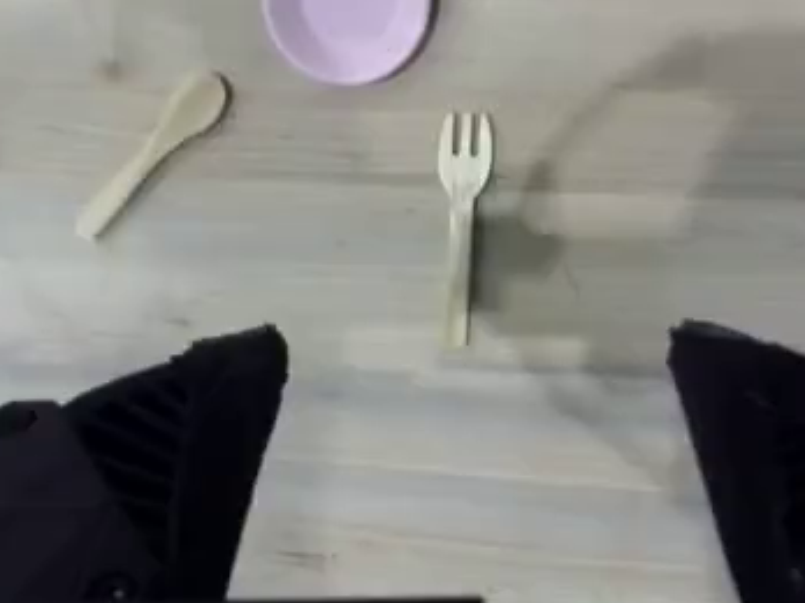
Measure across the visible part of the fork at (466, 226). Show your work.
Real size ≈ 11.1 cm
Edges: (466, 112), (466, 344)
Size in pixels = 344 − 112 = 232 px
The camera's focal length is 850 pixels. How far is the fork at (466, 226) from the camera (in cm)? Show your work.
Distance from the camera = focal length × real size / size in pixels = 850 × 11.1 / 232 = 40.7 cm
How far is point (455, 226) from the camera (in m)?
0.406
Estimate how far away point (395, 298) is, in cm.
41.8
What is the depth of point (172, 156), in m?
0.424
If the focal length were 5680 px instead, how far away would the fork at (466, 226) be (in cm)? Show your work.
Distance from the camera = focal length × real size / size in pixels = 5680 × 11.1 / 232 = 271.8 cm
